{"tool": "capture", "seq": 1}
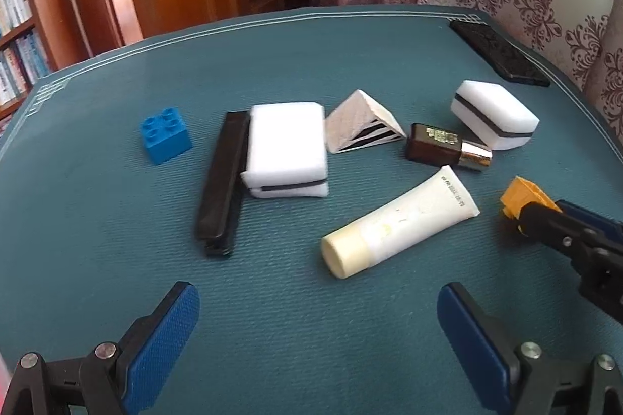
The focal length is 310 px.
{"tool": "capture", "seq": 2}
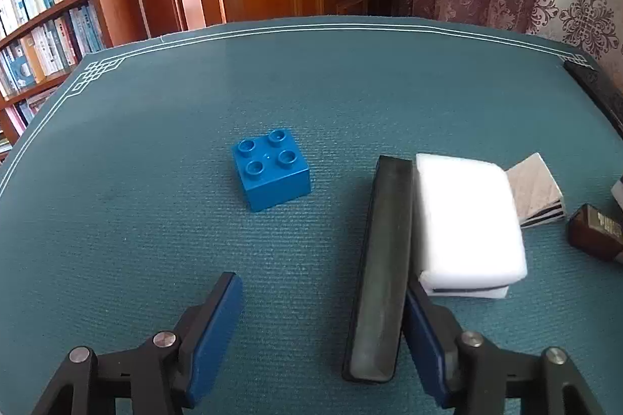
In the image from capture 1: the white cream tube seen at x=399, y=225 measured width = 2.6 cm
